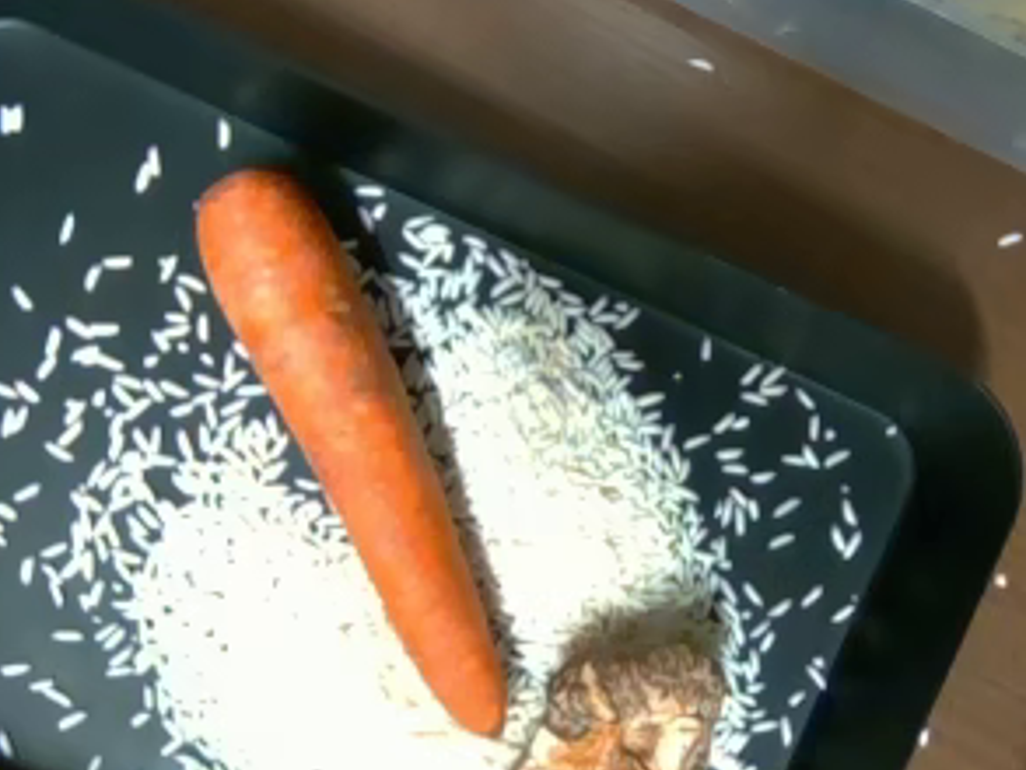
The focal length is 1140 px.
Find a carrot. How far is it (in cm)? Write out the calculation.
Location: (281, 278)
Edge pixels: (230, 176), (504, 724)
Size in pixels = sqrt((504 - 230)^2 + (724 - 176)^2) = 613 px
Real size ≈ 13.4 cm
Depth = focal length * real size / size in pixels = 1140 * 13.4 / 613 = 24.9 cm
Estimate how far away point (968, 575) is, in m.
0.257
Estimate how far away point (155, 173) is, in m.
0.264
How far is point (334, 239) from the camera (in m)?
0.250
